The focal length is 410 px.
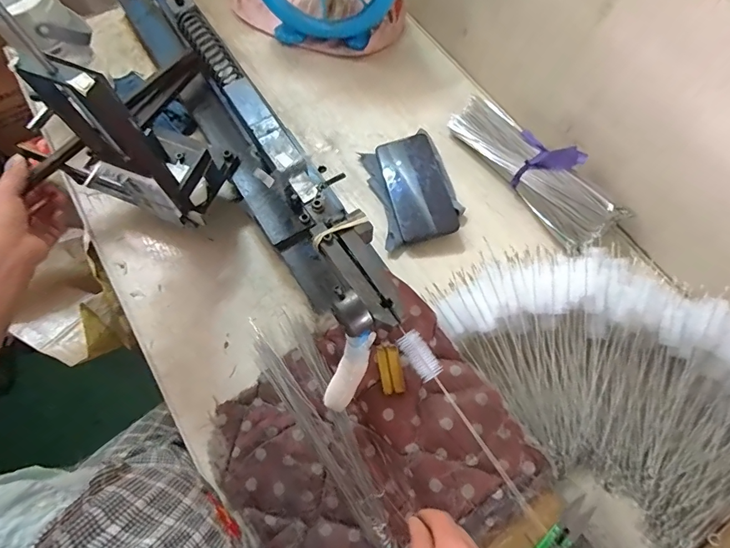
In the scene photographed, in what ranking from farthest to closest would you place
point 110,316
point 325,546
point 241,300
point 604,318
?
point 110,316 > point 241,300 > point 604,318 > point 325,546

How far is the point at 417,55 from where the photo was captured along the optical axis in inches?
26.39

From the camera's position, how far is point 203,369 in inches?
19.12

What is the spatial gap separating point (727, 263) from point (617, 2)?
0.31 m

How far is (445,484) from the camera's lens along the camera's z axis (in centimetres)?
38.7

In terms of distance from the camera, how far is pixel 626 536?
1.409 ft

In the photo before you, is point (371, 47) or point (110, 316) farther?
point (371, 47)

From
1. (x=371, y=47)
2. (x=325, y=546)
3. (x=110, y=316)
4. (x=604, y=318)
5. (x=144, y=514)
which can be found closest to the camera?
(x=144, y=514)

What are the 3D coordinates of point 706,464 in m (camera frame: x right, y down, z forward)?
(0.356, 0.199, 0.423)

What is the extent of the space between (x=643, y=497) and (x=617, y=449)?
2.10 inches

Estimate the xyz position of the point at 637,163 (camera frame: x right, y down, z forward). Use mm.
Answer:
(330, -134, 493)

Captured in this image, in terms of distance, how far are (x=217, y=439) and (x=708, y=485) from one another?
1.690 ft

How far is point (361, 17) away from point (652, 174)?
47.7 cm

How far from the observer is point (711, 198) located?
446mm

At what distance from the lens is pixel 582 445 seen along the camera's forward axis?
44.3 centimetres

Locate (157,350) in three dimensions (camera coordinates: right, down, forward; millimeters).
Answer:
(-248, 91, 485)

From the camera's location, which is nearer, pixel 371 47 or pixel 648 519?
pixel 648 519

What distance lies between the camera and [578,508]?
1.303ft

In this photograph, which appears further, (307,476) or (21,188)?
(21,188)

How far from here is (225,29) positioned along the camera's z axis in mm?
701

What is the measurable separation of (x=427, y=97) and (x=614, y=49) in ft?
0.87

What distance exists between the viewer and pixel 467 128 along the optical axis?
1.931 ft

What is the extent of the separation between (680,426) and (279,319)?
46.6cm
